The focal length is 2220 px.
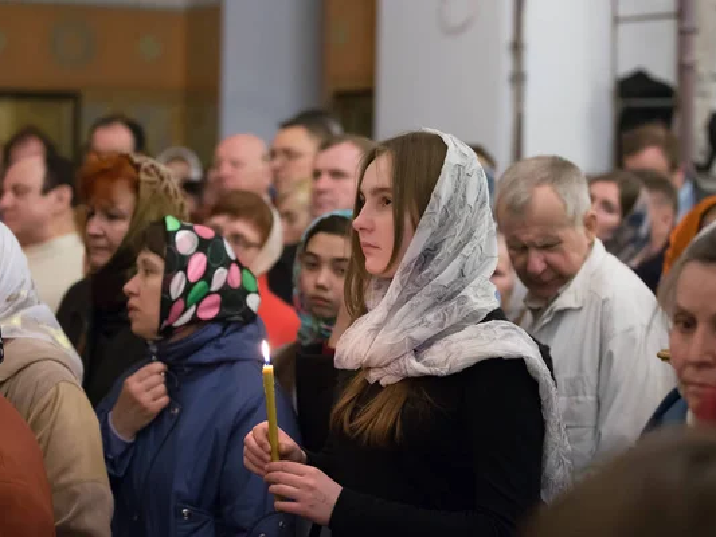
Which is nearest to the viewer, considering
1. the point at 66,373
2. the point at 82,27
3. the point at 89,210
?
the point at 66,373

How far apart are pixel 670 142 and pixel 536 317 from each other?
18.4 ft

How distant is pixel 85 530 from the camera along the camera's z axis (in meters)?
4.89

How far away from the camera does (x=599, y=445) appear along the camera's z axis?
5.69 m

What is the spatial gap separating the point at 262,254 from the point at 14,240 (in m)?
2.61

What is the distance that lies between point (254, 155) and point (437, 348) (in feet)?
23.6

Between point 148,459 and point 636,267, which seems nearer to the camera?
point 148,459

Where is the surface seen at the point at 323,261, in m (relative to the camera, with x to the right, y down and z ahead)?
(-0.10, -0.02, 6.42)

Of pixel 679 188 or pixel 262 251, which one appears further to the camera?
pixel 679 188

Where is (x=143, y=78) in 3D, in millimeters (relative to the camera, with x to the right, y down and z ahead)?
(-2480, -2193, 25563)

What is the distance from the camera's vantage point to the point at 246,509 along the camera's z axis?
509cm

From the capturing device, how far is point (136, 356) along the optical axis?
6.59 meters

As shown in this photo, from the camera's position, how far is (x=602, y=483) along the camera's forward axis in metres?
1.64

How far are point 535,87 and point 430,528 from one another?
9.79 meters

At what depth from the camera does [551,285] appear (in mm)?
6020

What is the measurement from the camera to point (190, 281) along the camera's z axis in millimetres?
5498

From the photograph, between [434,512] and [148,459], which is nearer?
[434,512]

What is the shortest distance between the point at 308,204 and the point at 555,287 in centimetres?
398

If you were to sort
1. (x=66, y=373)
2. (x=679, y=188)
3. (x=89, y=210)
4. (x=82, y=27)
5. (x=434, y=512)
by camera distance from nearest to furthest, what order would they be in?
1. (x=434, y=512)
2. (x=66, y=373)
3. (x=89, y=210)
4. (x=679, y=188)
5. (x=82, y=27)

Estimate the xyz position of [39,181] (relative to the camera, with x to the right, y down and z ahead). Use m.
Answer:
(-1.27, -0.34, 8.82)

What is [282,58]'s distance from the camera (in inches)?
867

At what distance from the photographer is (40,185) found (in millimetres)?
8831

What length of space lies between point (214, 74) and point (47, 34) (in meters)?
2.71
